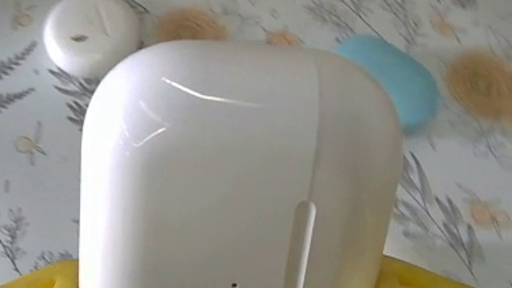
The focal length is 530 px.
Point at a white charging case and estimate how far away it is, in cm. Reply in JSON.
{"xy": [243, 160], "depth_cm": 6.8}
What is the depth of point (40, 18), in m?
0.295
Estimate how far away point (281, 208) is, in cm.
6.8
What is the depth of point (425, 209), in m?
0.269
